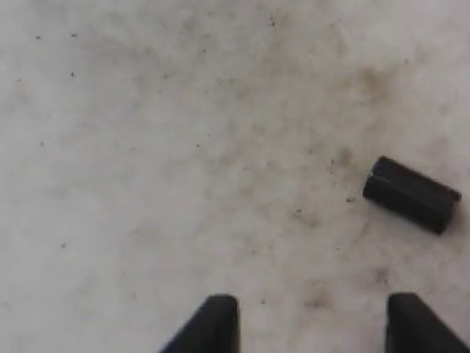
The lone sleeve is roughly 1.7cm across.
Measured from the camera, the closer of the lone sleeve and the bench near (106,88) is the lone sleeve.
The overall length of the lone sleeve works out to 3.4cm.
